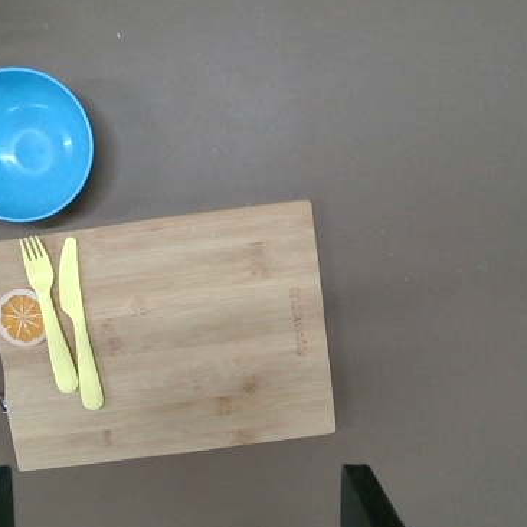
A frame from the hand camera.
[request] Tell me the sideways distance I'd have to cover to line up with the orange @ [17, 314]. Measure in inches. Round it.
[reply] 7 in to the left.
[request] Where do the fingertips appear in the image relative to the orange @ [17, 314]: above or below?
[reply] In the image, the fingertips are below the orange @ [17, 314].
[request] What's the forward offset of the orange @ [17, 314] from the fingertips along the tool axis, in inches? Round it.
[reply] 15 in ahead.
